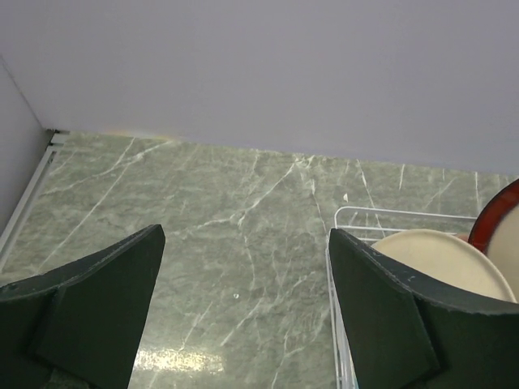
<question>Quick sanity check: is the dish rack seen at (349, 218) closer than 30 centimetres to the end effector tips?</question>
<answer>No.</answer>
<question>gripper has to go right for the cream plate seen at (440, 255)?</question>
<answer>Yes.</answer>
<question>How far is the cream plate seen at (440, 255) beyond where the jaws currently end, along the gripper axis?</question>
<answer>9.1 centimetres.</answer>
